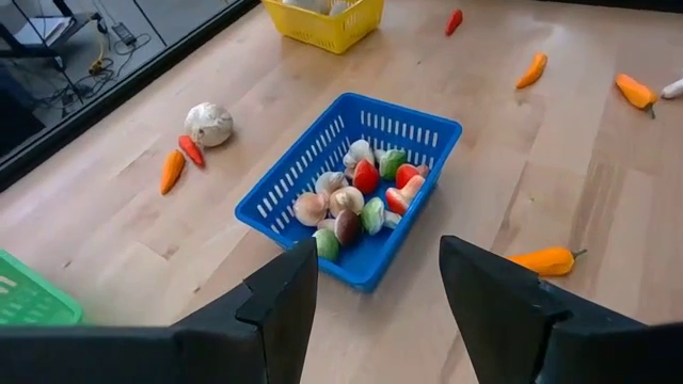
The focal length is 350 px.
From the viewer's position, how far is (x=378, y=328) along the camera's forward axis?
23.9 cm

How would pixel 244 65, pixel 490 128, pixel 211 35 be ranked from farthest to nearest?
pixel 211 35
pixel 244 65
pixel 490 128

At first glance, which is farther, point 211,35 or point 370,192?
point 211,35

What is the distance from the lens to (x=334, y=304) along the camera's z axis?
254 millimetres

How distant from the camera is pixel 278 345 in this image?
67 mm

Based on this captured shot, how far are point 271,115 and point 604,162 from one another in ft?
1.10

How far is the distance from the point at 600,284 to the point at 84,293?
15.73 inches

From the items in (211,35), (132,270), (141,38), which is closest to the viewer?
(132,270)

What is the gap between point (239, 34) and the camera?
0.54 metres

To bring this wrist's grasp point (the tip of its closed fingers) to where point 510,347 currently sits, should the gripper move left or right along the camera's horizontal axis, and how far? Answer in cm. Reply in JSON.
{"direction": "right", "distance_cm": 2.3}

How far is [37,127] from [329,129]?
2551 mm

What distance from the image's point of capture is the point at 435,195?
11.82 inches

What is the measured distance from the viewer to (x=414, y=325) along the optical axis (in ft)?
0.78

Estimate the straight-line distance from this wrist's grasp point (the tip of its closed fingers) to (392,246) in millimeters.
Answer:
108

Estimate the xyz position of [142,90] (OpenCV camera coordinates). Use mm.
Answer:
(-283, -148, 480)

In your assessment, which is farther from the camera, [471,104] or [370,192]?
[471,104]

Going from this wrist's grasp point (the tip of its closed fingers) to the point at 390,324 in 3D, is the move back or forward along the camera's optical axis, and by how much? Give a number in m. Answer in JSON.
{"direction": "forward", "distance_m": 0.130}

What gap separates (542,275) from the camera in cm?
24.3

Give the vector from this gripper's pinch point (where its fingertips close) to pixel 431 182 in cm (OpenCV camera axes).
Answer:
(5.1, -2.8, 13.4)

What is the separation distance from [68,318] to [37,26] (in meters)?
3.43

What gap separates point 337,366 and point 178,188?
9.37 inches

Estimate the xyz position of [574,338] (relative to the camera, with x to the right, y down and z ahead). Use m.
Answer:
(0.034, 0.021, 0.051)

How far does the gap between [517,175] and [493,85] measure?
130mm

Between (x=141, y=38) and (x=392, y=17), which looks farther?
(x=141, y=38)

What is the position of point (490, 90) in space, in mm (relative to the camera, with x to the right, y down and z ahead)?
(159, -115, 376)

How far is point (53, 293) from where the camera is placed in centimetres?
22.5

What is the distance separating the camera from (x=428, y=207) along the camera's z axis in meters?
0.29
